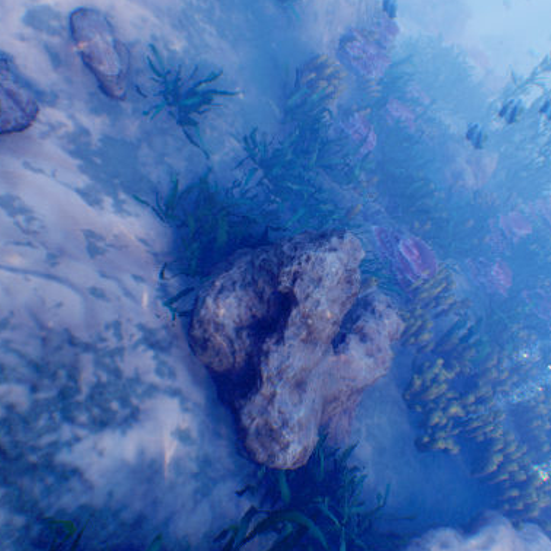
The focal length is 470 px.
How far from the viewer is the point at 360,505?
19.7 feet

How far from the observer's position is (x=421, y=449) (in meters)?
7.56

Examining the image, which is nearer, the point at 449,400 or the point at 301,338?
the point at 301,338

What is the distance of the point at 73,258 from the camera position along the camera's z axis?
5407 millimetres

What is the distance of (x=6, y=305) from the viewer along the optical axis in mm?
4411

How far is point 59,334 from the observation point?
4654mm

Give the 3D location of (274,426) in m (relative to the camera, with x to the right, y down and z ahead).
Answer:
(0.02, 1.62, 5.11)

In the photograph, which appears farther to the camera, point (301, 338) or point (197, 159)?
point (197, 159)

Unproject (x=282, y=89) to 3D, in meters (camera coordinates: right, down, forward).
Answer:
(0.19, -4.02, 9.97)

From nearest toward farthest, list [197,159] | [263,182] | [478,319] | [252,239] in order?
[252,239] → [197,159] → [263,182] → [478,319]

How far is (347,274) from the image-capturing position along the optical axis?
5.40 meters

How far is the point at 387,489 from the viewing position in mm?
6600

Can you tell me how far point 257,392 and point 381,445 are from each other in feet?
10.1

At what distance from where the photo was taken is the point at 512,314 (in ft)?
34.9

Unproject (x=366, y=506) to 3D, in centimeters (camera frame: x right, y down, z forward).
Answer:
(120, 295, 599)

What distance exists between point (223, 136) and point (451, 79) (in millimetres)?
13902

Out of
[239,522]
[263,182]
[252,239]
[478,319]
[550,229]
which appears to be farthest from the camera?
[550,229]

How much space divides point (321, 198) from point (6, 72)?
5.38 meters

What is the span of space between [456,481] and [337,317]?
14.5 ft

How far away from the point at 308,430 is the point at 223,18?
7958 mm

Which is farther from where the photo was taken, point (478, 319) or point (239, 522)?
point (478, 319)

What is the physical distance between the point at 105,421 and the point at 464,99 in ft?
65.4

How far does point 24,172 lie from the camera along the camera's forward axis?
18.8ft
